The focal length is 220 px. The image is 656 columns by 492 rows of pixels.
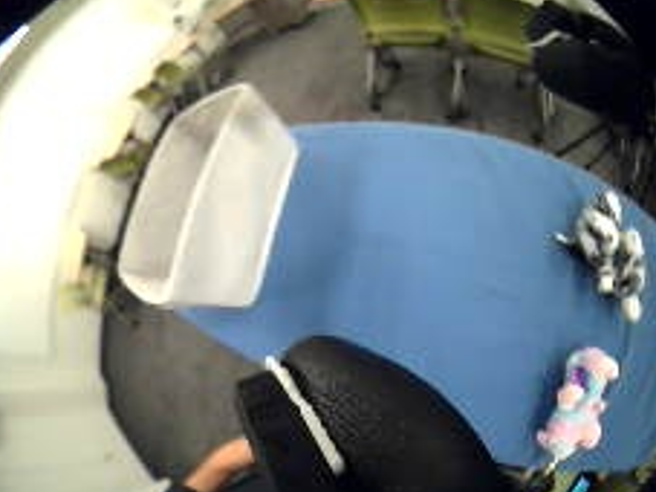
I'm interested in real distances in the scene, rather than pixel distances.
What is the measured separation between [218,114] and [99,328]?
107.91 inches

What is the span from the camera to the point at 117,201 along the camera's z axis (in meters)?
1.74

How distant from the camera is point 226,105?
1.081 feet

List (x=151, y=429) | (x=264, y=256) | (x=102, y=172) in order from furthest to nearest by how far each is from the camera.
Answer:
(x=102, y=172) → (x=151, y=429) → (x=264, y=256)

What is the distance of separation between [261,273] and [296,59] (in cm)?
231.0

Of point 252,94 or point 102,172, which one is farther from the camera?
point 102,172

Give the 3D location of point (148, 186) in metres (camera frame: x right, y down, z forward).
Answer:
(-0.316, -0.116, 0.317)

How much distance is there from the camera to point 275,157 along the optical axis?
13.85 inches

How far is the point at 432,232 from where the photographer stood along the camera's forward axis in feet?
1.00

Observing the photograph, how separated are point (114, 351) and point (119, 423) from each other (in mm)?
779

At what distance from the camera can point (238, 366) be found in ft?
3.40

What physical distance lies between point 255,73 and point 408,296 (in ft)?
8.48

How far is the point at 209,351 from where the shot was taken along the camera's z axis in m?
1.11

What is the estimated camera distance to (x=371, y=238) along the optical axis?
12.93 inches

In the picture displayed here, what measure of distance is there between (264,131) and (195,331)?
133.8 cm

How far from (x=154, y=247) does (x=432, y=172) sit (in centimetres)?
48.7

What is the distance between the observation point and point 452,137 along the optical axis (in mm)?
326

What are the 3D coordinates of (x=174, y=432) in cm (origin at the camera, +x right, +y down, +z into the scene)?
(-101.1, 131.7, 99.0)

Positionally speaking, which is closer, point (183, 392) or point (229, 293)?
point (229, 293)

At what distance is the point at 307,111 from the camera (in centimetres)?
145.5

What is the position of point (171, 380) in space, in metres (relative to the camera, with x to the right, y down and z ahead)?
(-1.035, 0.927, 1.119)

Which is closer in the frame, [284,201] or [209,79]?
[284,201]

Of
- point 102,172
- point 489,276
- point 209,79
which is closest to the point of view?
point 489,276
